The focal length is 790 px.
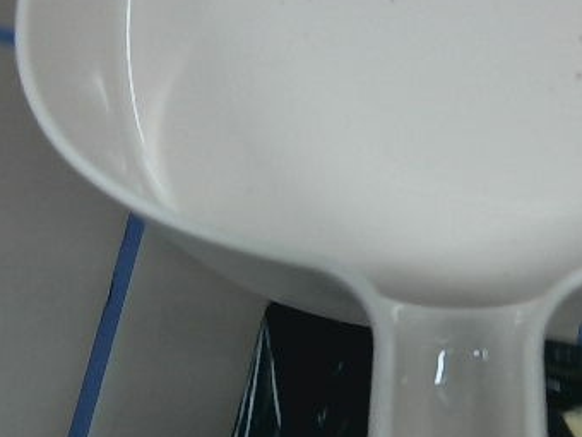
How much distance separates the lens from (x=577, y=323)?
0.157 metres

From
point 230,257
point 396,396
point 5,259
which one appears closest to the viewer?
point 396,396

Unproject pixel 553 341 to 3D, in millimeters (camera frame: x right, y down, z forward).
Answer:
(107, 50, 311)

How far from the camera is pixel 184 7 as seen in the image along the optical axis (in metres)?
0.240

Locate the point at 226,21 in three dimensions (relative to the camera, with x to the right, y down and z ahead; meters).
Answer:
(-0.018, -0.056, 0.238)

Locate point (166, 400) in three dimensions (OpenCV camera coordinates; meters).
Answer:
(-0.064, 0.094, 0.412)

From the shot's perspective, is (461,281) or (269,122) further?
(269,122)

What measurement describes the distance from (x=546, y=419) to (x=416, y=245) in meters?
0.084

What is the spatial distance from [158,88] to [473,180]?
9.2cm

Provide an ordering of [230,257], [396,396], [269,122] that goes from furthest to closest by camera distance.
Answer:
1. [269,122]
2. [230,257]
3. [396,396]

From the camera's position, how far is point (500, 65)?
0.720 ft

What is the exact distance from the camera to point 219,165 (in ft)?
0.737

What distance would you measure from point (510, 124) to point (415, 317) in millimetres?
93

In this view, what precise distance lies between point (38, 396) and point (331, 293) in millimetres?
314

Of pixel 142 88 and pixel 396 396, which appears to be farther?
pixel 142 88

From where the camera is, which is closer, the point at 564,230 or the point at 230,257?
the point at 230,257

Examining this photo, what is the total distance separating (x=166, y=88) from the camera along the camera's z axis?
0.233m

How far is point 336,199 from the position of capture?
0.219 m

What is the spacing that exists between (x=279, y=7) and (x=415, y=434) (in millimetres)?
144

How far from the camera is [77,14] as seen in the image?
0.218 metres

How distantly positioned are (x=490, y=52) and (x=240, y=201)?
0.265 feet

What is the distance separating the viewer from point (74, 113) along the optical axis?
0.197 meters

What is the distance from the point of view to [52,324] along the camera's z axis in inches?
17.13
